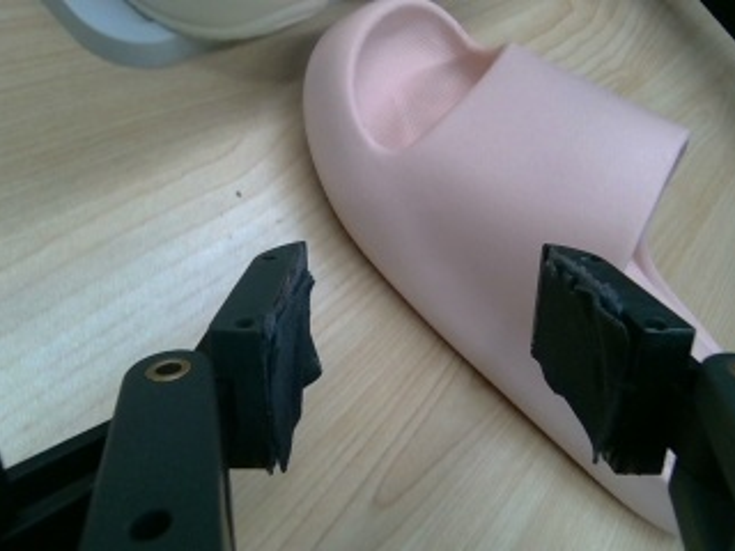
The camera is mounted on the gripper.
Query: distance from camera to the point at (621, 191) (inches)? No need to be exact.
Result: 6 inches.
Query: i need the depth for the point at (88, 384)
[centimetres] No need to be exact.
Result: 14 centimetres.
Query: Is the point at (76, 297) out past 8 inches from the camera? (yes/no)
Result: No.
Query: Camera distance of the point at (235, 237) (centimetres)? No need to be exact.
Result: 17 centimetres.
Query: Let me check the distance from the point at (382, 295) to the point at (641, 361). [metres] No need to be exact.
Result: 0.12 metres.
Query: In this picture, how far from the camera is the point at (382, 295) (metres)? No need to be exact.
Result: 0.19 metres.
